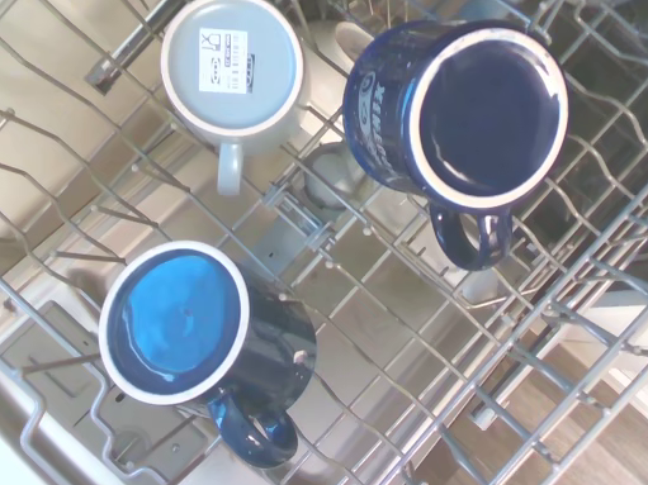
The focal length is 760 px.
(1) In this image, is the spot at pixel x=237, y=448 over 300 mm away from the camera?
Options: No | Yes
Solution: Yes
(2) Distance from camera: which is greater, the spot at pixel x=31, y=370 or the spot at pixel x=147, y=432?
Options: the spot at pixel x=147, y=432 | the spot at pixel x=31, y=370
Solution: the spot at pixel x=147, y=432
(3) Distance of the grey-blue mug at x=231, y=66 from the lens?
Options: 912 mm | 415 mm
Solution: 415 mm
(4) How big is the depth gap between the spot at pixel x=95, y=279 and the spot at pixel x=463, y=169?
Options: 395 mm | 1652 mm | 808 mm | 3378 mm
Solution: 395 mm
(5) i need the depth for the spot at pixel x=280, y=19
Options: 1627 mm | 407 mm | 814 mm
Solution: 407 mm
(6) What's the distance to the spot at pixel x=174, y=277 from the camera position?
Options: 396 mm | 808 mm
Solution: 396 mm
